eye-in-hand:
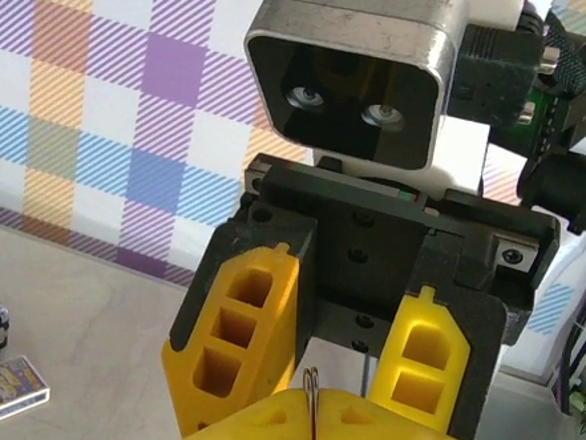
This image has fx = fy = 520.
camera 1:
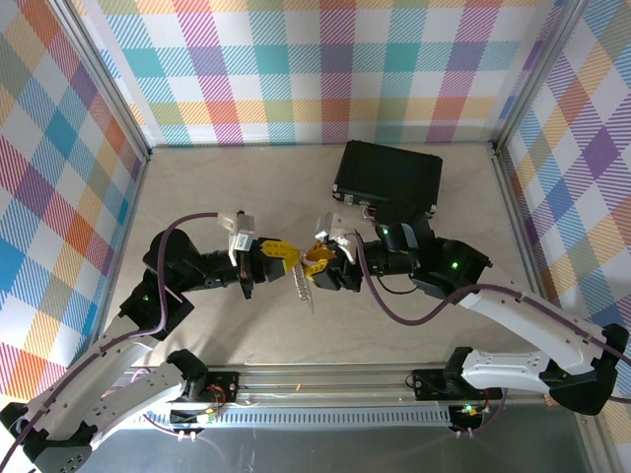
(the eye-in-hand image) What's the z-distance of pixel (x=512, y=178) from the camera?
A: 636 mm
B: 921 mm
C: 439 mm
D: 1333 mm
A
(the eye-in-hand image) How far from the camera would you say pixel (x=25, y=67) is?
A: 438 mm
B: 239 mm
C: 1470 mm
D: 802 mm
D
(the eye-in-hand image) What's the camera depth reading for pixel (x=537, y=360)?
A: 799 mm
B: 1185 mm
A
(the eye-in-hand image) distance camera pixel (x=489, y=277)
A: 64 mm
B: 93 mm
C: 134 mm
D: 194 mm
C
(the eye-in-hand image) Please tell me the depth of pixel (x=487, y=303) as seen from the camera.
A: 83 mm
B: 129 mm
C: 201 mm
B
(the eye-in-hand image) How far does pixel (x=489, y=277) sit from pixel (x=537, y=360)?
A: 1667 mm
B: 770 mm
B
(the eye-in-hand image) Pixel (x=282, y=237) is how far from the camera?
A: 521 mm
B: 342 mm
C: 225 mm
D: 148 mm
D
